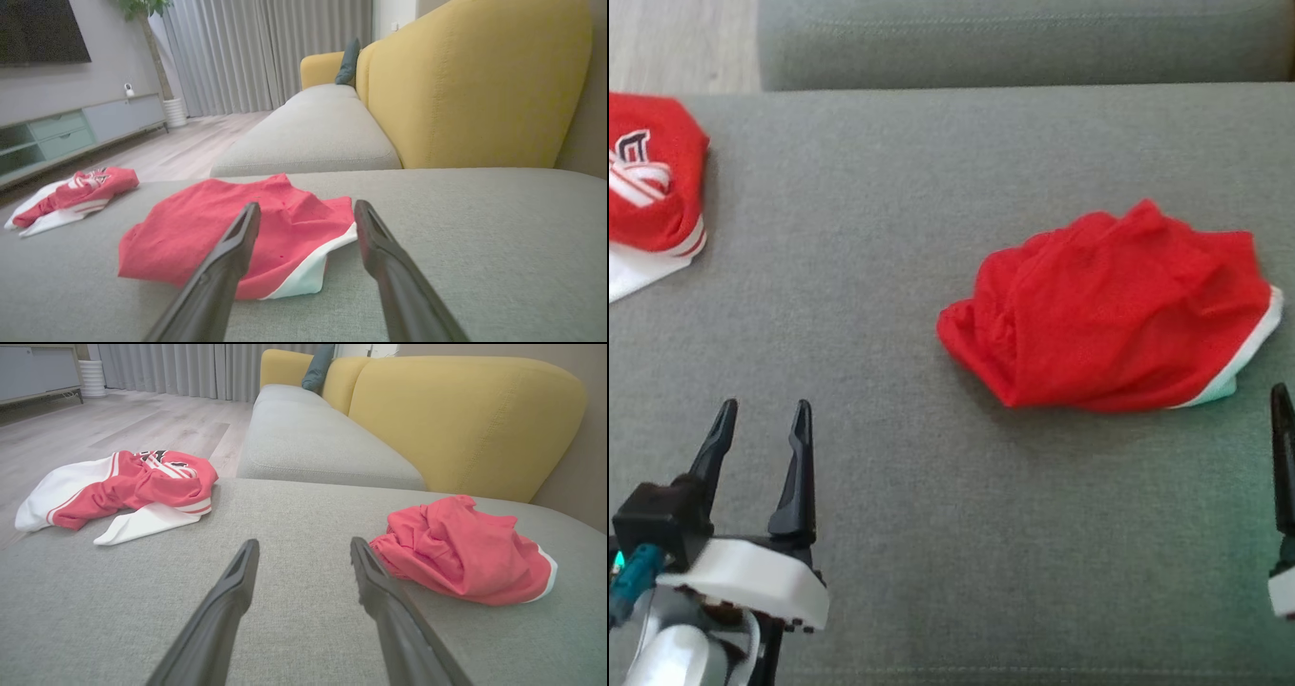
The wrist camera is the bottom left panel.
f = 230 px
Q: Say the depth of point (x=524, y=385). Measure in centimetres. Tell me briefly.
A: 51.4 cm, roughly.
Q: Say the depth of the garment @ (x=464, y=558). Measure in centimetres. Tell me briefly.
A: 20.0 cm, roughly.
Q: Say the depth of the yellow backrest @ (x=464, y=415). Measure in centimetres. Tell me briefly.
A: 62.3 cm, roughly.
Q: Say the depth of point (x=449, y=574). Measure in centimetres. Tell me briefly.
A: 20.6 cm, roughly.
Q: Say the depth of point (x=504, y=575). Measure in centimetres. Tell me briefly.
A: 20.9 cm, roughly.
